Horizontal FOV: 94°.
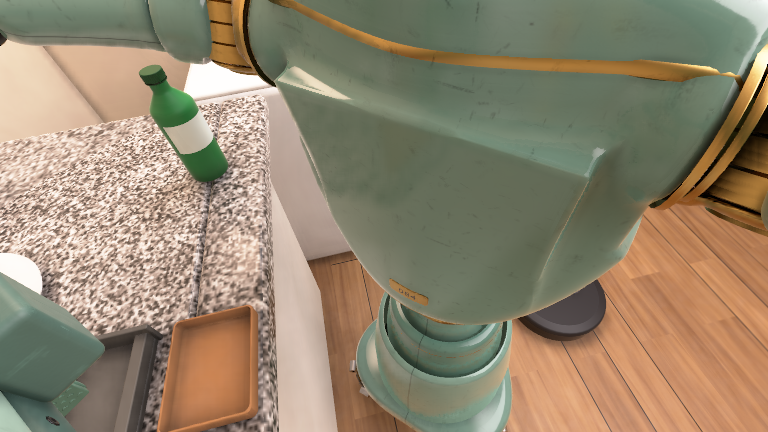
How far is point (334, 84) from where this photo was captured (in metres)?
0.306

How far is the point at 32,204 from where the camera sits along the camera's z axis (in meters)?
0.652

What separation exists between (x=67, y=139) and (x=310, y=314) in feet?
2.373

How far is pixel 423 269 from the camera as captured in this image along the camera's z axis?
424mm

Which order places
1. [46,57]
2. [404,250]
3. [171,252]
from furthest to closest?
[46,57], [171,252], [404,250]

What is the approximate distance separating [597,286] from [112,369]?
1452 mm

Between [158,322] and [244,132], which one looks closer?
[158,322]

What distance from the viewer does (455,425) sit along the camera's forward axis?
936 mm

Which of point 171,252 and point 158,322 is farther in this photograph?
point 171,252

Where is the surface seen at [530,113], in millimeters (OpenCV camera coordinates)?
(98, -69, 240)

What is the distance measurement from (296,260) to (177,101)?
1.942 ft

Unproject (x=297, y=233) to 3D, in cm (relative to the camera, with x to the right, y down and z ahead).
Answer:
(-34.6, 7.0, 143.5)

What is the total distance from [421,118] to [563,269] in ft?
0.674

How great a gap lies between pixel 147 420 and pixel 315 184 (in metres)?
0.919

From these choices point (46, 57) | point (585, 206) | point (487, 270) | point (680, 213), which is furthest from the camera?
point (680, 213)

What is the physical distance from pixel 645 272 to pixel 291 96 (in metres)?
1.637

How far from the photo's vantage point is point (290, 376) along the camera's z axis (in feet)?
2.325

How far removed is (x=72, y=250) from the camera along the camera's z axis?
576mm

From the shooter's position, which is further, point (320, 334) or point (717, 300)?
point (717, 300)

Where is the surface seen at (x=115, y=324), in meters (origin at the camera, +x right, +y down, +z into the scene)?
(-0.365, 0.147, 0.487)

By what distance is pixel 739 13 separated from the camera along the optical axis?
176mm

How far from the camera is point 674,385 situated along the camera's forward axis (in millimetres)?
1187

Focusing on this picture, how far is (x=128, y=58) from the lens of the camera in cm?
143.6
